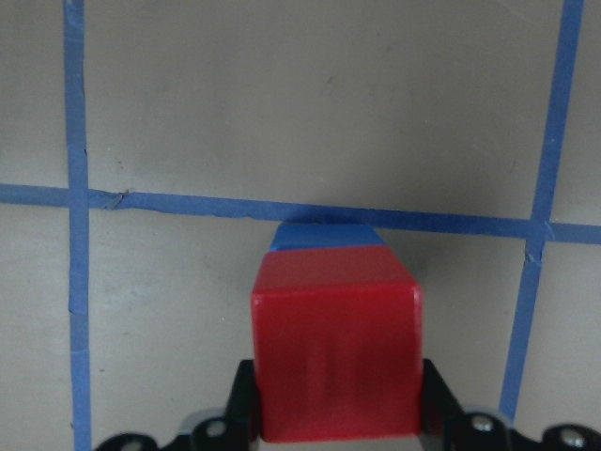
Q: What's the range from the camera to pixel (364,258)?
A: Approximately 15.4 cm.
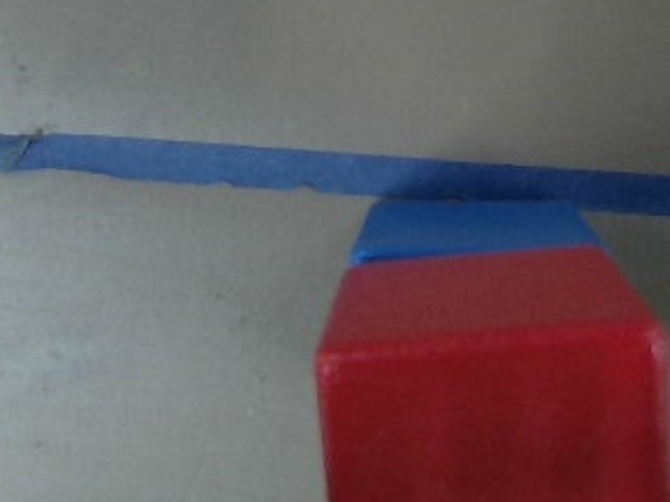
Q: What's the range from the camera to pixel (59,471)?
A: Approximately 25.0 cm.
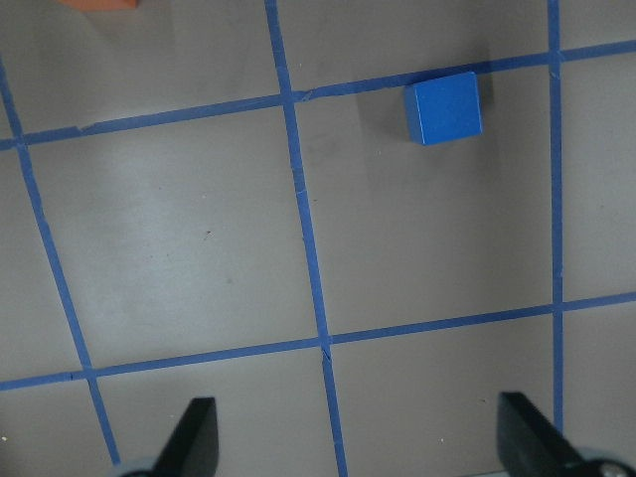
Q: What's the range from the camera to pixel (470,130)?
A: Approximately 37.0 cm.
